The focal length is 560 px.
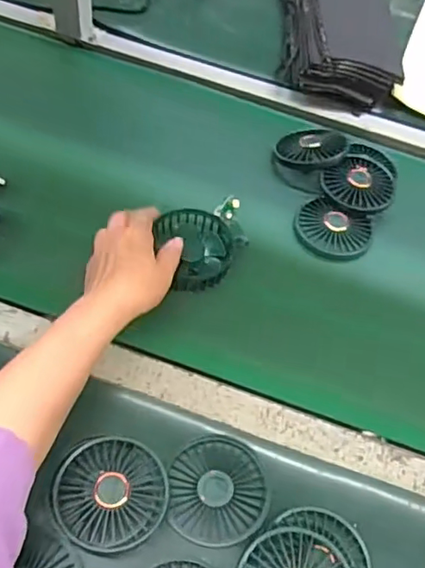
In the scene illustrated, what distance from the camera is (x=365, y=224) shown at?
2.068ft

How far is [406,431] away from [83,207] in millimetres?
484

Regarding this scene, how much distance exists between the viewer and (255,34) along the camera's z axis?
0.861 metres

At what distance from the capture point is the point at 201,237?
0.595m

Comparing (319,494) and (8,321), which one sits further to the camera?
(8,321)

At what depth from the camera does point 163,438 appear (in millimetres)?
459

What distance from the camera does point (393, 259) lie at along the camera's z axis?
2.356 feet

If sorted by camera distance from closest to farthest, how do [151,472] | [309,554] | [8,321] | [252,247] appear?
[309,554], [151,472], [8,321], [252,247]

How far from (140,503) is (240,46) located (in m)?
0.669

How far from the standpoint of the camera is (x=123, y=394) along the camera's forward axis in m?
0.489

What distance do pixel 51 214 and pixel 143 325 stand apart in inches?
6.44

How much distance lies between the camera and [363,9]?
79.6 cm

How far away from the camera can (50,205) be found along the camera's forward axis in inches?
24.57

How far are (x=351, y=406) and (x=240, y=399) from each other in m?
0.277

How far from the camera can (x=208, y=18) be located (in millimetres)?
865

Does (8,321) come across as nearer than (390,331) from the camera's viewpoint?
Yes

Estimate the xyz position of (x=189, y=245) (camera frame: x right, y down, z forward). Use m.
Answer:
(-0.024, -0.039, 0.589)

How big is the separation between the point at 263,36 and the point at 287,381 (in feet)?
1.651

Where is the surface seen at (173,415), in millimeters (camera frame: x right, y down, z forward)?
(-34, 114, 480)

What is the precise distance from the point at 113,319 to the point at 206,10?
606 mm

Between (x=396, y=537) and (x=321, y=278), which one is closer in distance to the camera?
(x=396, y=537)

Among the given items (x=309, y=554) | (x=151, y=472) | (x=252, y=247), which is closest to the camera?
(x=309, y=554)

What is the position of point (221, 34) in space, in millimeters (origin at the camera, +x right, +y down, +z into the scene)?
(12, -357, 853)
